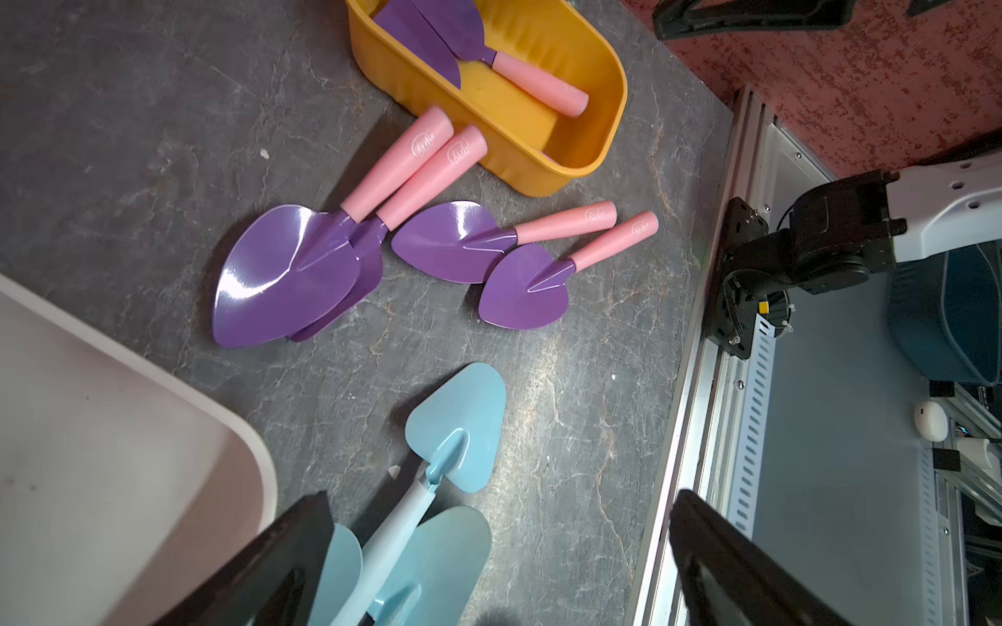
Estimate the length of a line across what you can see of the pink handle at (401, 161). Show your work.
Actual size ≈ 10.0 cm
Edge pixels: (349, 215), (446, 115)
Size in pixels = sqrt((446 - 349)^2 + (215 - 115)^2) = 139 px
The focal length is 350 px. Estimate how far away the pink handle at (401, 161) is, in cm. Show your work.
Distance from the camera = focal length * actual size / size in pixels = 350 * 10.0 / 139 = 25.2 cm
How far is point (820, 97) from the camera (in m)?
0.53
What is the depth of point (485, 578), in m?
0.27
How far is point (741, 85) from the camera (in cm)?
55.9
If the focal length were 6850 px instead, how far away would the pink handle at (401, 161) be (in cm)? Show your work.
Distance from the camera = focal length * actual size / size in pixels = 6850 * 10.0 / 139 = 492.8 cm
